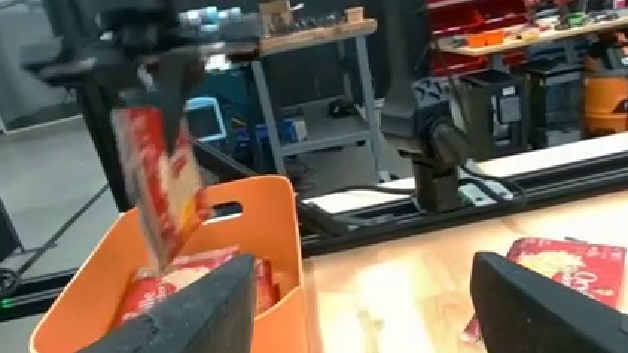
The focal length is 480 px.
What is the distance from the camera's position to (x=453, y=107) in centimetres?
56.5

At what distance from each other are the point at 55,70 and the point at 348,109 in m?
2.889

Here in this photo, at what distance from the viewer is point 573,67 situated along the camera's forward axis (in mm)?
2725

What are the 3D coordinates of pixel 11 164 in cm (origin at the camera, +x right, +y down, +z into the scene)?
(-247.5, -9.6, 391.8)

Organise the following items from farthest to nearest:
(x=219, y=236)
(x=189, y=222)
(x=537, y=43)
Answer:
(x=537, y=43) > (x=219, y=236) > (x=189, y=222)

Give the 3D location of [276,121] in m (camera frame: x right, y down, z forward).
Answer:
(-0.219, -0.316, 2.793)

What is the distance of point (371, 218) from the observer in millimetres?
620

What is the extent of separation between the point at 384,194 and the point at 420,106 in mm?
190

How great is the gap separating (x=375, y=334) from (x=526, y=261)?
0.545ft

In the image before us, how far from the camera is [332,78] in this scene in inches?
127.64

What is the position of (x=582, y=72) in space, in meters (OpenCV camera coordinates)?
(1.514, -0.586, 2.704)

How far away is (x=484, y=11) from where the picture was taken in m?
3.727

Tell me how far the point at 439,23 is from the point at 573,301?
4.022 metres

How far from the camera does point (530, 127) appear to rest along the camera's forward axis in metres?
2.752

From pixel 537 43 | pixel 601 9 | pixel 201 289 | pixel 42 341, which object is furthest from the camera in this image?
pixel 601 9

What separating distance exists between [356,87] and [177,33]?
9.128ft

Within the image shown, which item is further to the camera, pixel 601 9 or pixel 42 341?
pixel 601 9

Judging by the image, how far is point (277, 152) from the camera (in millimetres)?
2765

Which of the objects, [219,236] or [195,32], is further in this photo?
[219,236]

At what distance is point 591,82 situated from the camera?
2.685m

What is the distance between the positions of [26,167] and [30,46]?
4.139 meters

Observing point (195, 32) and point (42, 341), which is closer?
point (42, 341)

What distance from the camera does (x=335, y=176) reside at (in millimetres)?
2905
